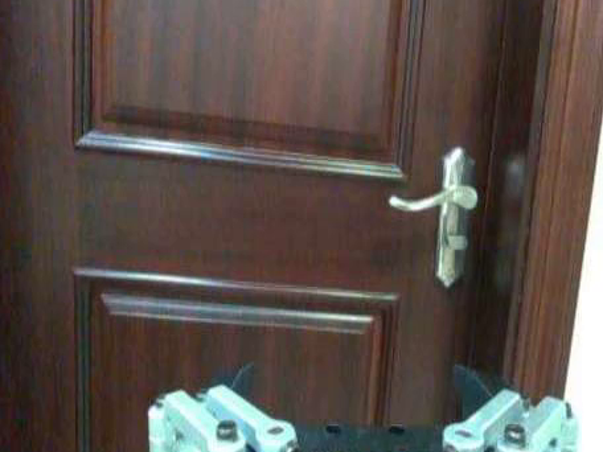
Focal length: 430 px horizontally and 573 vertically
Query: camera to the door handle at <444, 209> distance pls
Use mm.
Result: 585 millimeters.
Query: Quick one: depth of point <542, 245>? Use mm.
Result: 487 millimeters.
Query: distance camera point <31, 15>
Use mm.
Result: 561 millimeters.
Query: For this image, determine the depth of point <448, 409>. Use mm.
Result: 623 millimeters.
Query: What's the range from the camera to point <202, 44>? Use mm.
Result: 567 millimeters.
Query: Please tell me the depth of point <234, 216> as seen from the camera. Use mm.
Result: 594 millimeters.
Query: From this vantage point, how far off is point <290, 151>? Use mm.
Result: 585 millimeters.
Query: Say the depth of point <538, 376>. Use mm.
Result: 500 millimeters.
